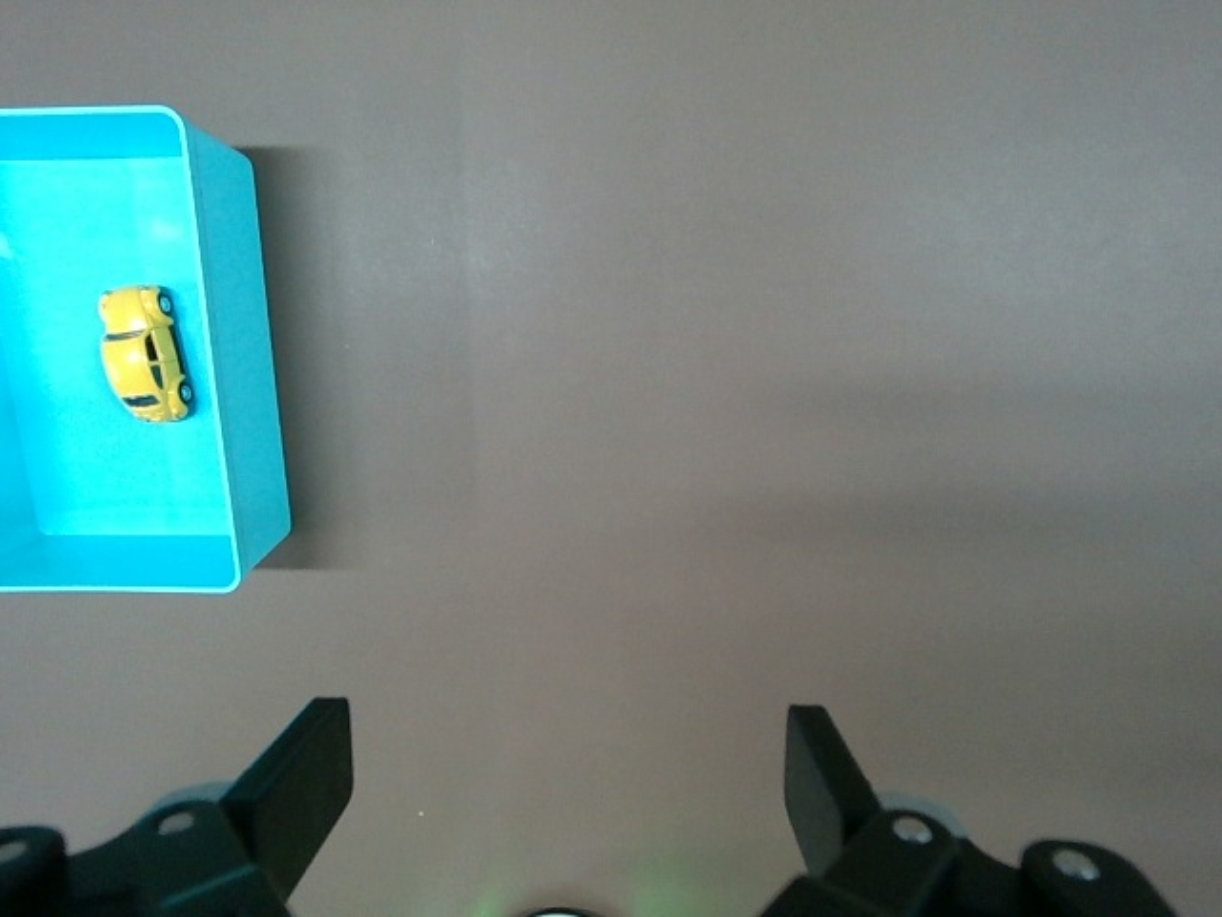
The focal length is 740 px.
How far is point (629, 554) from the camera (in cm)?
60.8
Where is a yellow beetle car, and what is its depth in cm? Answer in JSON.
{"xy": [142, 362], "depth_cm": 55.2}
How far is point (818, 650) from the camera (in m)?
0.62
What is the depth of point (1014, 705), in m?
0.62
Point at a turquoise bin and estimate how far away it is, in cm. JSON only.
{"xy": [117, 195], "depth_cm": 56.4}
